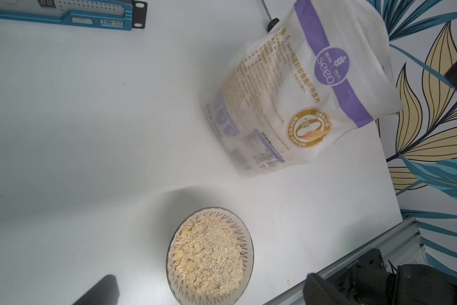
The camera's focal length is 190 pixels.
By how much, and which way, is the bag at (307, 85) off to the side of the gripper? (in centimeters) No need to be exact. Tell me briefly. -> 10 cm right to line up with the bag.
sideways and vertical correction to aim the gripper at the small round bowl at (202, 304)? (in centimeters) No need to be exact. Tell me briefly. -> You'd go 1 cm left and 14 cm down.
Range to the small round bowl? (in centimeters) No need to be exact. Tell me briefly. -> About 23 cm from the camera.
I need the approach-axis distance from the fingertips to the bag. (in centimeters) No need to be exact. Tell me briefly. -> 14 cm forward.
